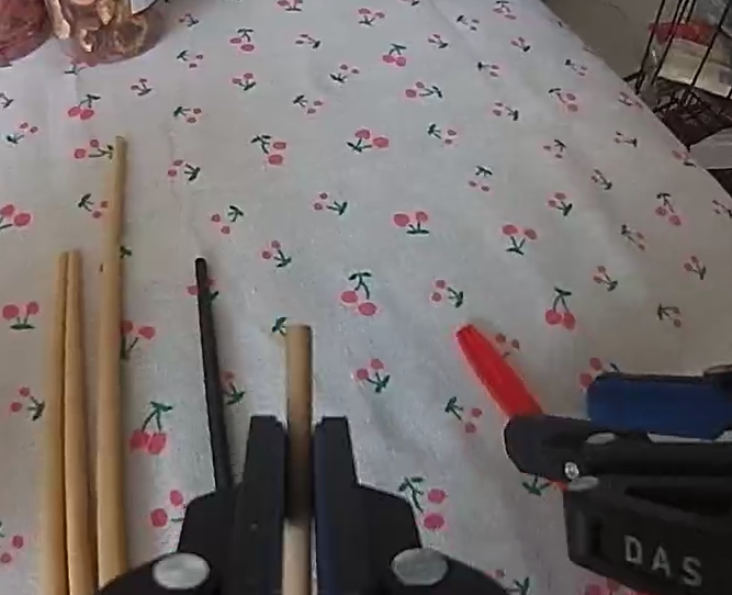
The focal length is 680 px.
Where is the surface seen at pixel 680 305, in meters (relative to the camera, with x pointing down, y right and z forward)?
(0.004, 0.128, 0.253)

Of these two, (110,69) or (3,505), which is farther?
(110,69)

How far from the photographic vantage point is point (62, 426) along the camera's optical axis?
19.2 cm

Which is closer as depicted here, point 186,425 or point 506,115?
point 186,425

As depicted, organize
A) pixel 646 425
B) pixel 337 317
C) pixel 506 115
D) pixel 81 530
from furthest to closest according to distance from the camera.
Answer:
pixel 506 115
pixel 337 317
pixel 646 425
pixel 81 530

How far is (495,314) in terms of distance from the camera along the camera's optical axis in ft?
0.791

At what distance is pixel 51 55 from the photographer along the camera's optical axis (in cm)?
29.0

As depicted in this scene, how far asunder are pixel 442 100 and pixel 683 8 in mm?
300

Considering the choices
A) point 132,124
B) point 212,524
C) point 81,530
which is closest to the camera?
point 212,524

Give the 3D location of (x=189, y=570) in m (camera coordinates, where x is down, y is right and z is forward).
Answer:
(0.034, -0.021, 0.076)

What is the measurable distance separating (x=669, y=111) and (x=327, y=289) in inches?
14.39

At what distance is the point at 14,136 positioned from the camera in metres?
0.256

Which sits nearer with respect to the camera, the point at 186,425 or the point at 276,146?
the point at 186,425

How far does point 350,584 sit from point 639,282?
21.6 cm

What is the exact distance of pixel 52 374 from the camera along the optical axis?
0.200 meters

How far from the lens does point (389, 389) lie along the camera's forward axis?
219mm

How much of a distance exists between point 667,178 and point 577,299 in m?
0.095

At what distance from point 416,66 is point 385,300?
0.138 metres

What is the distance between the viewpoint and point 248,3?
1.076 ft

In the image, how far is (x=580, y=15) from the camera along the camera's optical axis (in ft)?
2.927

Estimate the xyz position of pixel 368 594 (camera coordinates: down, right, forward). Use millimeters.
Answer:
(36, 1, 76)

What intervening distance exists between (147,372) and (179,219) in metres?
0.065

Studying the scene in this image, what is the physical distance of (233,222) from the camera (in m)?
0.249
